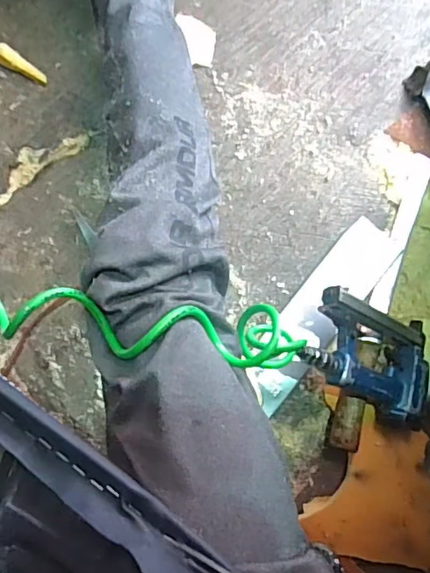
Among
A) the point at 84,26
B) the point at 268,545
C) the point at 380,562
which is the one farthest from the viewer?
the point at 84,26

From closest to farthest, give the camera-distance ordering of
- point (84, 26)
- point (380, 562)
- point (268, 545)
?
1. point (268, 545)
2. point (380, 562)
3. point (84, 26)

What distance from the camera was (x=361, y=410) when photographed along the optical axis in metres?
0.660

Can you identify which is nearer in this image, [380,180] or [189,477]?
[189,477]

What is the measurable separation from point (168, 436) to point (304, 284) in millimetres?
359

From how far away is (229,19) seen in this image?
73.8cm

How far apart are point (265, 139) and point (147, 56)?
0.218 meters

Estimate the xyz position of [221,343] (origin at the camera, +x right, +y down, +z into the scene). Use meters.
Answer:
(0.006, 0.050, 0.454)

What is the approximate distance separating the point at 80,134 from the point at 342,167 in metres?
0.338

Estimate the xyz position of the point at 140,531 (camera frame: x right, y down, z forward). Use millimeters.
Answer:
(-45, 149, 307)

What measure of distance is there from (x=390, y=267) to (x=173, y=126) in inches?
14.15

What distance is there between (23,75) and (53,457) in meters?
0.531

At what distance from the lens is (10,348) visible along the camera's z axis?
680 millimetres

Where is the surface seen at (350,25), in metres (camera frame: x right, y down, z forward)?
(0.179, -0.333, 0.751)

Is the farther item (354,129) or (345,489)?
(354,129)

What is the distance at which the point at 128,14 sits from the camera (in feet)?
1.931

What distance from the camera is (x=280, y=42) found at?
2.429 ft

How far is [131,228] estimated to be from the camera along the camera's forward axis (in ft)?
1.453

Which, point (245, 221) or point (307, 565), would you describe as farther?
point (245, 221)

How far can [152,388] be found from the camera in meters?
0.415

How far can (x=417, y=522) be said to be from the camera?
655mm

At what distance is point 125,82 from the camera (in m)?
0.552

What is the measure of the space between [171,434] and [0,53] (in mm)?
532
